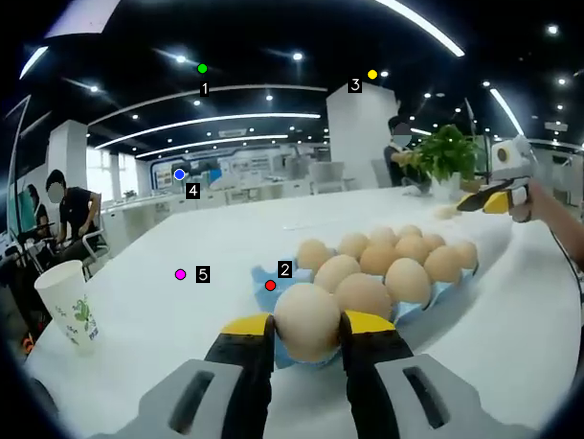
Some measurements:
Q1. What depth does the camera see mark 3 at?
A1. It's 2.88 meters away.

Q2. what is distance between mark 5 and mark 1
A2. It's about 3.68 meters.

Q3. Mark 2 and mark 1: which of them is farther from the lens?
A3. Mark 1, I'd say.

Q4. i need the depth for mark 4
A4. Maybe 5.00 meters.

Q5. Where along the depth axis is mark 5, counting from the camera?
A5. I'd estimate 0.28 meters.

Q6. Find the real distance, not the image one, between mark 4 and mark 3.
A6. Approximately 5.34 meters.

